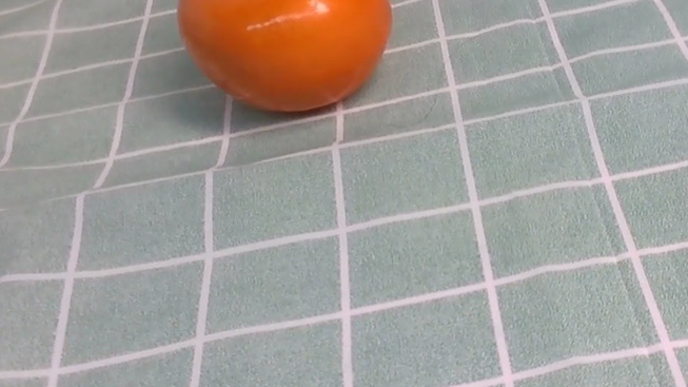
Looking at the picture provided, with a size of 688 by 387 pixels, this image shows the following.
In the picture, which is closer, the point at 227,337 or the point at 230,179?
the point at 227,337

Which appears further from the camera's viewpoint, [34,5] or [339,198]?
[34,5]

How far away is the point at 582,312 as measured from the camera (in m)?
0.285

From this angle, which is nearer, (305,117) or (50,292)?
(50,292)

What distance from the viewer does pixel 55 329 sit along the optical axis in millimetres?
339

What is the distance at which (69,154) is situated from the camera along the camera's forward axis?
1.405ft

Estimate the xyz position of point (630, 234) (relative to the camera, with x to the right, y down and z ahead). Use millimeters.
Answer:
(93, 13, 304)

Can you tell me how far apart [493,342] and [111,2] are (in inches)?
13.23

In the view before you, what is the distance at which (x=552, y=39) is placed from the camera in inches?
16.00

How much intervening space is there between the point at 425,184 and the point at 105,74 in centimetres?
19.6

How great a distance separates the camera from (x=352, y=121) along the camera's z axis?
395mm

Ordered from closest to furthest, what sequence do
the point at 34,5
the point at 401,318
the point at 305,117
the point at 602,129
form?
1. the point at 401,318
2. the point at 602,129
3. the point at 305,117
4. the point at 34,5

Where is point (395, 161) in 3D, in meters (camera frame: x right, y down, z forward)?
(0.020, -0.012, 0.365)

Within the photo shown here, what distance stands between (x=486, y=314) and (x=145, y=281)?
12.5cm

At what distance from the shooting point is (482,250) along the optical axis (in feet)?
1.039

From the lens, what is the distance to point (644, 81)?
1.203 ft

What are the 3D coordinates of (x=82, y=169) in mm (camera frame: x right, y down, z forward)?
(-107, -10, 415)

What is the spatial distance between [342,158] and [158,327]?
0.314 ft

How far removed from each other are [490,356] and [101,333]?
0.439 feet

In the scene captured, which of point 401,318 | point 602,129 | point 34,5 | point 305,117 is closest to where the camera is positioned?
point 401,318

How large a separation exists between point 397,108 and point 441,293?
112mm

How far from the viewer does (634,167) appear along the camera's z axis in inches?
12.97

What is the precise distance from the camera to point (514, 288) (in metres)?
0.300
